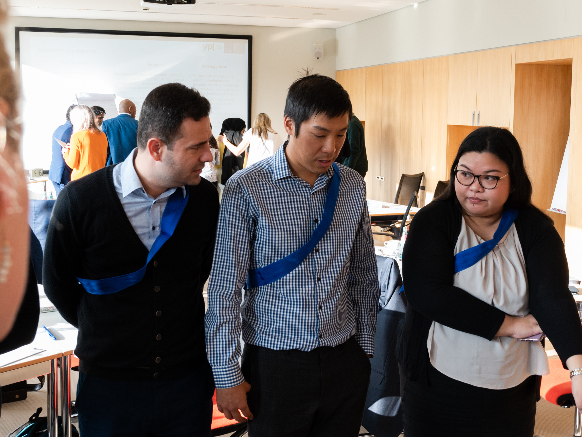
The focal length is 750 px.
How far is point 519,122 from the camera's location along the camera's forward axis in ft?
24.7

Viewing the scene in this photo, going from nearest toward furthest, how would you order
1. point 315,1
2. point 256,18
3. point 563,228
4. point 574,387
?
point 574,387, point 563,228, point 315,1, point 256,18

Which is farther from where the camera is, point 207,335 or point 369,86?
point 369,86

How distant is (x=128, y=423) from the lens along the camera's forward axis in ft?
7.33

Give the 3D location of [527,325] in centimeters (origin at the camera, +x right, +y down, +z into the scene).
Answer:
(71, 32, 224)

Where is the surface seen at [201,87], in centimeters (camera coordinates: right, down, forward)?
(-142, -207, 1210)

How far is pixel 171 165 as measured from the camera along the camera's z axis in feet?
7.34

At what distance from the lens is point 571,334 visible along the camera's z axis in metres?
2.22

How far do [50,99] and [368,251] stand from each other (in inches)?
390

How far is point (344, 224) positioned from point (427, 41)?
7388mm

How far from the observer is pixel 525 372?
2333 mm

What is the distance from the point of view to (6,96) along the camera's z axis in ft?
1.73

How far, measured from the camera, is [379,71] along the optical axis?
10.7m

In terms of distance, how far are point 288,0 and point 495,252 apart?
7771 millimetres

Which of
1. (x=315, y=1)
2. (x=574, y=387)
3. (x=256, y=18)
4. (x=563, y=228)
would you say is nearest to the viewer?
(x=574, y=387)

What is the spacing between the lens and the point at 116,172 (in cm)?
230

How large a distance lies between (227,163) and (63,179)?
2.29m

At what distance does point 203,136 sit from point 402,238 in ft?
12.8

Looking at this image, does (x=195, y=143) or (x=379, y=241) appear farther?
(x=379, y=241)

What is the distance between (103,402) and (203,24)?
10.4 m

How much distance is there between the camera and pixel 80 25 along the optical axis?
38.0ft

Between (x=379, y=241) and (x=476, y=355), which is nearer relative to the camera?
(x=476, y=355)

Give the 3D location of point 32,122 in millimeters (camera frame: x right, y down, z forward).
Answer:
(-3784, -1389, 11136)
